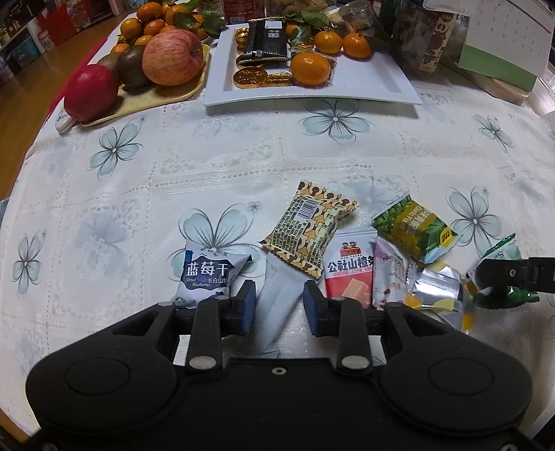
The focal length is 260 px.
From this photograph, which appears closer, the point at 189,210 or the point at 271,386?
the point at 271,386

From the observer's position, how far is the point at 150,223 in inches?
8.29

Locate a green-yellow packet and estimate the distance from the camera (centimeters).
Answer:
(413,229), 17.6 centimeters

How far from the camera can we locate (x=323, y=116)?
0.841 ft

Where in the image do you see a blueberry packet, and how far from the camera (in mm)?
(208, 274), 167 mm

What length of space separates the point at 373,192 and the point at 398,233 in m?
0.051

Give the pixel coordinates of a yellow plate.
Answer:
(156, 101)

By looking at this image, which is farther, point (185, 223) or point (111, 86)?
point (111, 86)

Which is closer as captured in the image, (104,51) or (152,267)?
(152,267)

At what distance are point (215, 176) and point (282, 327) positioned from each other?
0.468 ft

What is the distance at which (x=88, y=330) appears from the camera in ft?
0.560

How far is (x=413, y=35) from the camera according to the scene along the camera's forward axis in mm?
247

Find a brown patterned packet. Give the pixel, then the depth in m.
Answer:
(309, 229), 0.183 m

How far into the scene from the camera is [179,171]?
23.1 cm

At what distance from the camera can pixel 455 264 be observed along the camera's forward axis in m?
0.192

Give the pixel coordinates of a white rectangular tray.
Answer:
[364, 87]

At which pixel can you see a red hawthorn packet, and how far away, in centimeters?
(350, 274), 18.1 centimeters

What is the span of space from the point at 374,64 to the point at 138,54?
12.53 inches

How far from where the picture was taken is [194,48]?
9.77 inches

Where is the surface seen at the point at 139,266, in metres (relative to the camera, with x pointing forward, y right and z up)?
(0.195, -0.119, -0.034)

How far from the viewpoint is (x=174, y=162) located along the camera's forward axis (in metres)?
0.235

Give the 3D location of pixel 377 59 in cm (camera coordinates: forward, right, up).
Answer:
(29.1, 13.7, 23.4)

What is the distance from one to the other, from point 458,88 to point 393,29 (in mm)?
137
